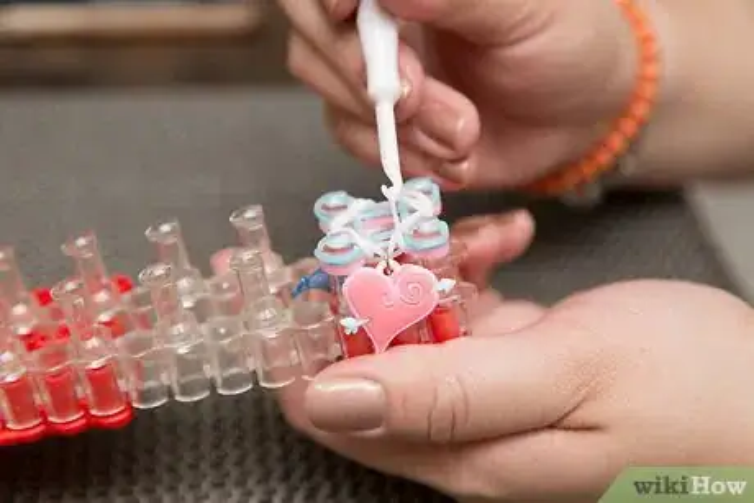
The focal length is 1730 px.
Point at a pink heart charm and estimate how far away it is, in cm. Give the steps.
Location: (390, 300)
Edge pixels: (351, 310), (436, 289)
Span in pixels = sqrt((436 - 351)^2 + (310 - 289)^2) = 88 px
Actual span: about 2.2 cm
Depth = focal length * actual span / span in pixels = 1730 * 2.2 / 88 = 43.3 cm
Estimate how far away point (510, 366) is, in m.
0.43
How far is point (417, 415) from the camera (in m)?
0.43
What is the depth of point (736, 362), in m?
0.46
